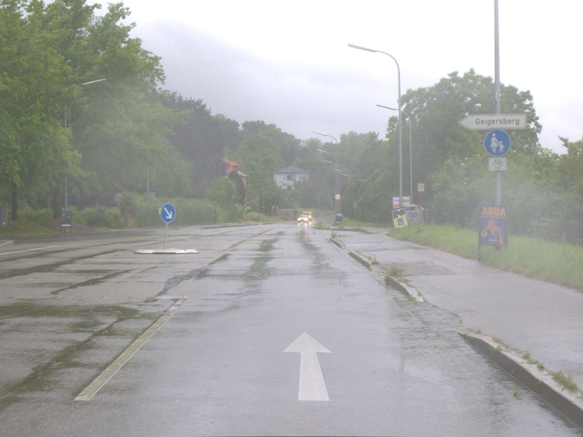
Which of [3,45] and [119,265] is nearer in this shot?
[119,265]

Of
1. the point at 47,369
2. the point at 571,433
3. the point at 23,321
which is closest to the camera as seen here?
the point at 571,433

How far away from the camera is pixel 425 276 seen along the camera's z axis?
23782 mm

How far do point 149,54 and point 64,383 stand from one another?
70905 millimetres

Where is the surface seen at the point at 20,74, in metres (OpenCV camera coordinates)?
(-12.38, -6.54, 57.02)

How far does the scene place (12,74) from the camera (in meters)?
56.9

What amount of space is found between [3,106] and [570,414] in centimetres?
5102

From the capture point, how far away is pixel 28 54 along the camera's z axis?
58.9 metres

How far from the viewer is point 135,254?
37438 mm

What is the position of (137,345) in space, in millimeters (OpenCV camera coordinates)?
(-1623, 1325, 13160)

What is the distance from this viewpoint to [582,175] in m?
56.6

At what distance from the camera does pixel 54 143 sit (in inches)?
2217

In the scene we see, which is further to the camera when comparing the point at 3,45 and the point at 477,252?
the point at 3,45

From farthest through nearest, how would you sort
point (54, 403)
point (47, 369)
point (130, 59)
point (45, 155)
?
point (130, 59)
point (45, 155)
point (47, 369)
point (54, 403)

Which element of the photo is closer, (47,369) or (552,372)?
(552,372)

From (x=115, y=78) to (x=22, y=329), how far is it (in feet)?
209

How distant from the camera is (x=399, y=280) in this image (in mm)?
23916

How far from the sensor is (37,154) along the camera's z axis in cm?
5720

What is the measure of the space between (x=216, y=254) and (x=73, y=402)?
2838 cm

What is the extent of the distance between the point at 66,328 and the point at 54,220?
6566 cm

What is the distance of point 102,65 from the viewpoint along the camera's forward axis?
77.5 m

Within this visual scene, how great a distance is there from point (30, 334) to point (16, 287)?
25.8 ft

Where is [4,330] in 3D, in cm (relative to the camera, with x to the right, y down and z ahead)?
(-334, 129, 1453)
